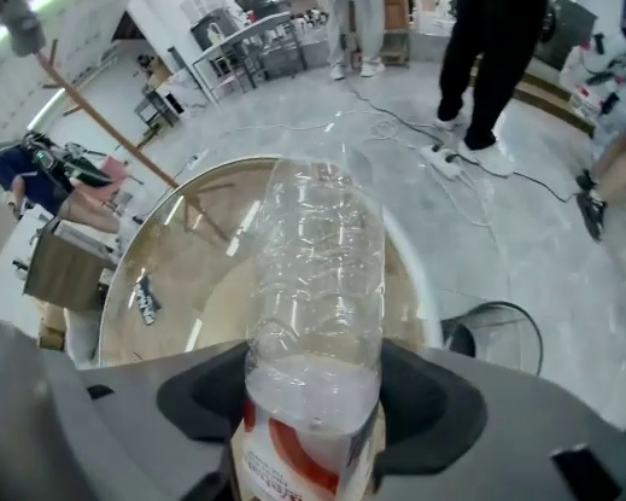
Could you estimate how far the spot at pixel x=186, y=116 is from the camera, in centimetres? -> About 253.7cm
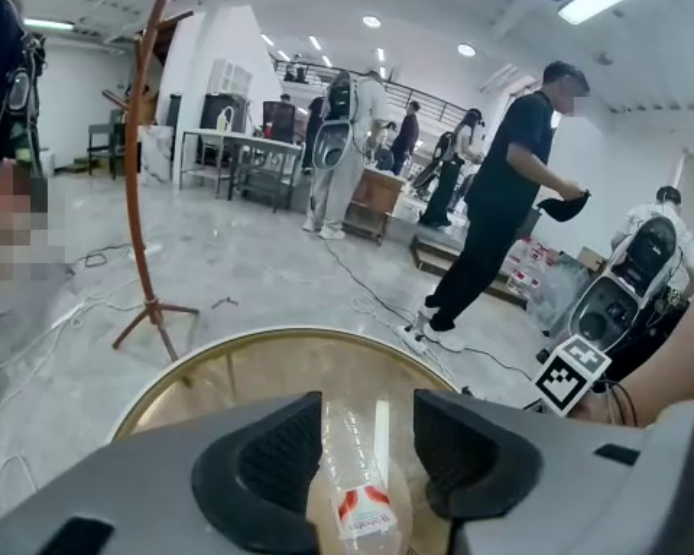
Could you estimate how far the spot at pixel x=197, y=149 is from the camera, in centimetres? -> About 278.5cm
